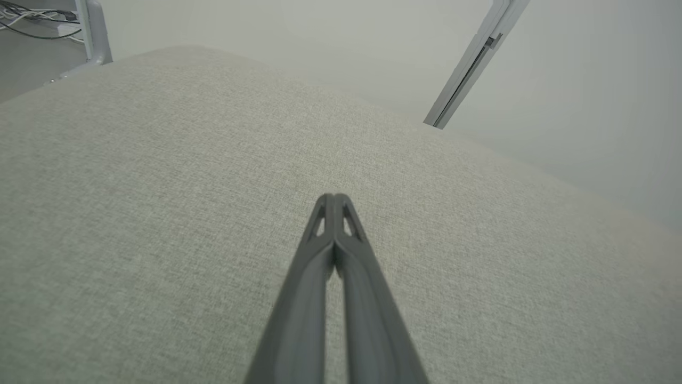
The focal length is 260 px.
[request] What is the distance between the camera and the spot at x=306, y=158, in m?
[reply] 0.241 m
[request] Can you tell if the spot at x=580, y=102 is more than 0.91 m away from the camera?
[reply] no
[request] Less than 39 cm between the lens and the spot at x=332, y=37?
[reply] no
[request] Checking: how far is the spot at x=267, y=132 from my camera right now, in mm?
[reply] 254 mm
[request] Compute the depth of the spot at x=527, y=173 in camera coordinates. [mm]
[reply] 375 mm
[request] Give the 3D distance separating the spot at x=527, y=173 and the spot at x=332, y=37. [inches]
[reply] 20.4 in
